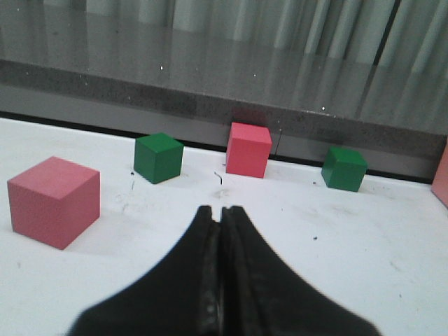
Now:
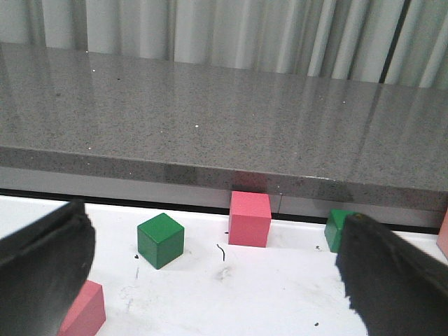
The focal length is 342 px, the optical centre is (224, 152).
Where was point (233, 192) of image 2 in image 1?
[233, 123]
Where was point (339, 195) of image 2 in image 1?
[339, 134]
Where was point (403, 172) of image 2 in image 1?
[401, 119]
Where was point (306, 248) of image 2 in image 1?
[303, 183]
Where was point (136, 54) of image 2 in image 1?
[135, 19]
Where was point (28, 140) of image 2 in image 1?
[23, 57]
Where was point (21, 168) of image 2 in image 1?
[14, 85]
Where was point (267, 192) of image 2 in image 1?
[267, 127]
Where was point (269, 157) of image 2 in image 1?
[270, 96]
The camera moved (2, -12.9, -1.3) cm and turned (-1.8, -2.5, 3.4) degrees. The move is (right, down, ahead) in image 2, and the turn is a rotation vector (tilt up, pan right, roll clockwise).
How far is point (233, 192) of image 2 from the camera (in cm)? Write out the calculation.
Match in image 1: (233, 123)
Lens distortion: small
Without the rotation = (233, 123) rotated by (1.8, 2.5, -3.4) degrees = (246, 111)
Parallax in y = 111 - 192 = -81 px
Pixels from centre = 111 - 152 = -41 px
Depth = (focal length · move down - pixels from centre · move ahead) / parallax = (342 · (-12.9) - (-41) · (-1.3)) / (-81) = (-4411.8 - 53.3) / (-81) = -4465.1 / (-81) = 55.1 cm
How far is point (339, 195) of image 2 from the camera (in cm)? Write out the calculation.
Match in image 1: (339, 134)
Lens distortion: small
Without the rotation = (339, 134) rotated by (1.8, 2.5, -3.4) degrees = (355, 115)
Parallax in y = 115 - 195 = -80 px
Pixels from centre = 115 - 152 = -37 px
Depth = (focal length · move down - pixels from centre · move ahead) / parallax = (342 · (-12.9) - (-37) · (-1.3)) / (-80) = (-4411.8 - 48.1) / (-80) = -4459.9 / (-80) = 55.7 cm
